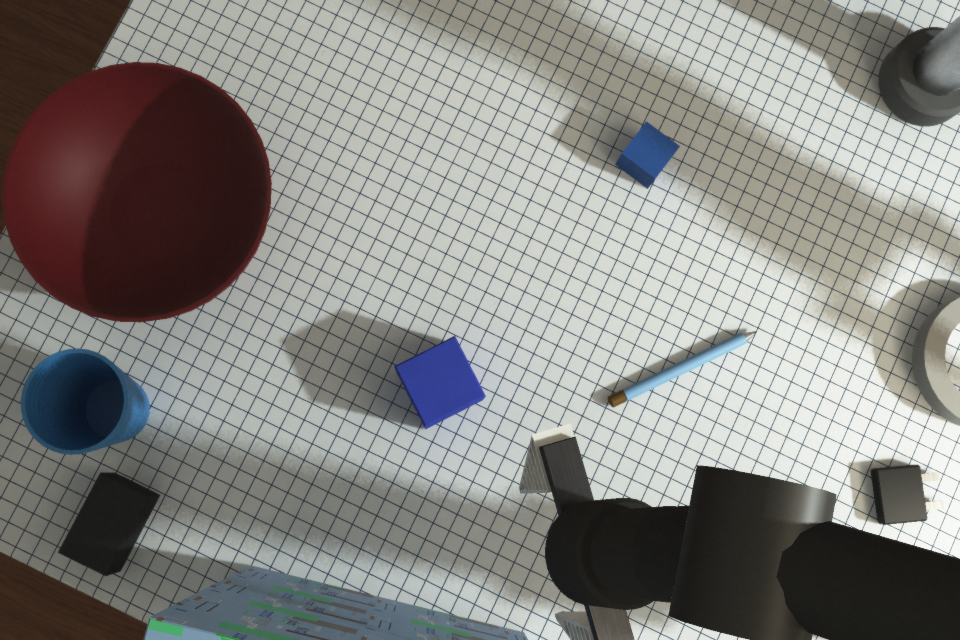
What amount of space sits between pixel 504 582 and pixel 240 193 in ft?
1.198

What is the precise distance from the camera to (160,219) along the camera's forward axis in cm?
90.7

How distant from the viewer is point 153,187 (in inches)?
35.84

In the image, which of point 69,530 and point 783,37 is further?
point 783,37

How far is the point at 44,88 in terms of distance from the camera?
5.212 ft

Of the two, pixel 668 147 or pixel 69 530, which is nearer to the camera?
pixel 69 530

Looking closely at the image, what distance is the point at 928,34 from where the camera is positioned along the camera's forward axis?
0.921 meters

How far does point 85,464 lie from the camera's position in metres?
0.884

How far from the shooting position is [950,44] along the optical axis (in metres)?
0.851

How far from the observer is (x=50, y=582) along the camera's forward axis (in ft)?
4.929

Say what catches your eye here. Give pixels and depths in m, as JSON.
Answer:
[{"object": "cup", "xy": [82, 403], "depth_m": 0.879}, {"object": "cube", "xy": [647, 155], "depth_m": 0.901}]

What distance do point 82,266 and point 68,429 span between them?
12.8cm

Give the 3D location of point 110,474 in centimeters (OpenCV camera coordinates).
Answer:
(-27.6, 11.6, 85.9)

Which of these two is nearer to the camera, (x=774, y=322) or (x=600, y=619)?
(x=600, y=619)

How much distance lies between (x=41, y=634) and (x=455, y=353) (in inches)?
36.45

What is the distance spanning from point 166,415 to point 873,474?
0.554 metres

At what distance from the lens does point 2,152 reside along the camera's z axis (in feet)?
5.166

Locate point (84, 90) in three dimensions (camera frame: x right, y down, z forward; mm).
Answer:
(-296, -172, 860)
